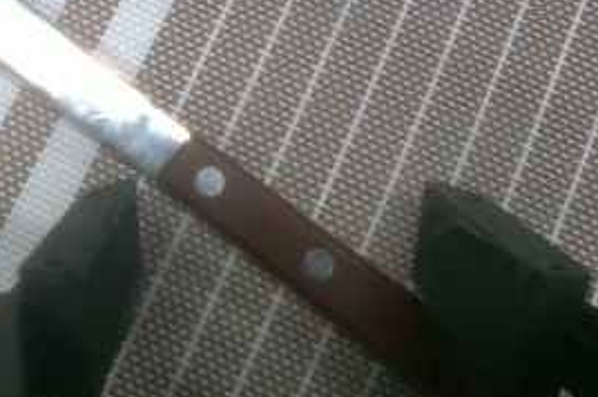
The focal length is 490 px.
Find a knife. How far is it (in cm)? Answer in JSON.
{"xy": [373, 308], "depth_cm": 9.1}
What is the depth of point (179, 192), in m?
0.110
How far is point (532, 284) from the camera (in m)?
0.066
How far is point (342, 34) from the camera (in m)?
0.120
